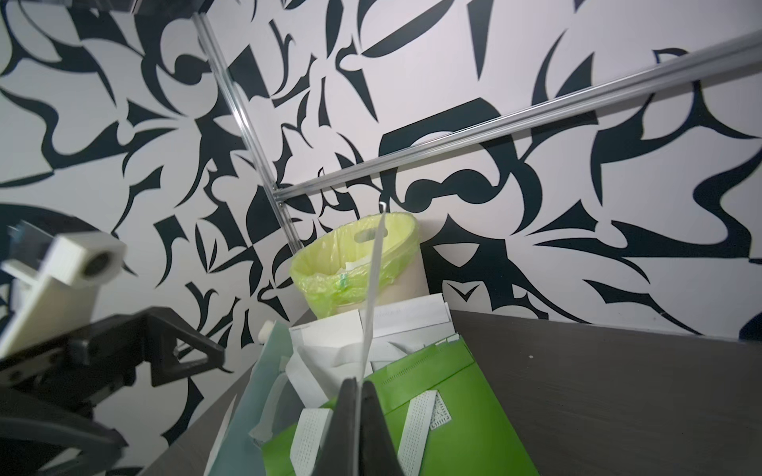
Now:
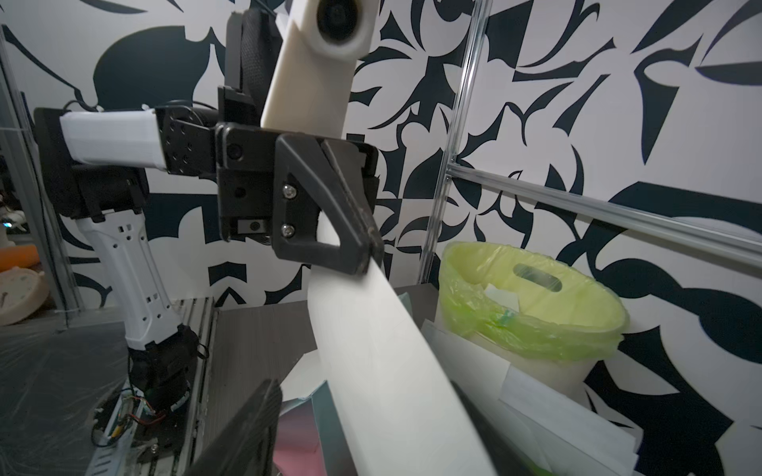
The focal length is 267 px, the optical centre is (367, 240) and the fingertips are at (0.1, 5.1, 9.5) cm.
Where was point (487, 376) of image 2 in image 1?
[346, 331]
